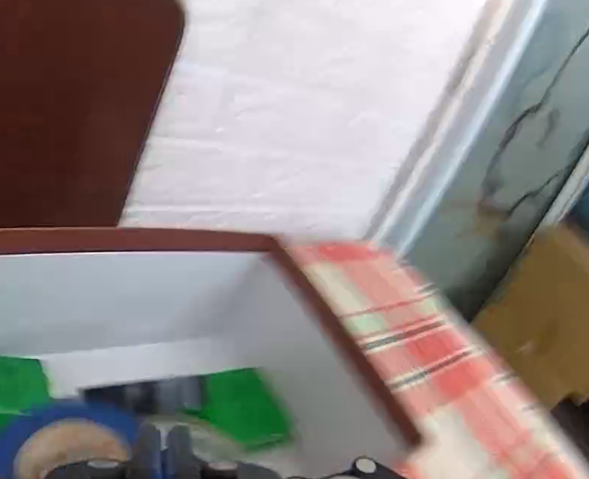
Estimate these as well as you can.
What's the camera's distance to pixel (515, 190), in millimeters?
Close to 1190 millimeters.
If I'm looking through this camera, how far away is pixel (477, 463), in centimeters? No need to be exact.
Depth: 48 centimeters.
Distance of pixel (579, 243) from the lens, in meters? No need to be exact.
The camera is 1.38 meters from pixel (579, 243).
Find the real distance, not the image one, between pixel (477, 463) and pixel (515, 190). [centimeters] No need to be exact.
Around 84 centimeters, point to point.
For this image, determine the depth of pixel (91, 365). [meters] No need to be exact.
Its depth is about 0.34 meters.
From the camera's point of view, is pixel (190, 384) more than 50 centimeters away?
nope
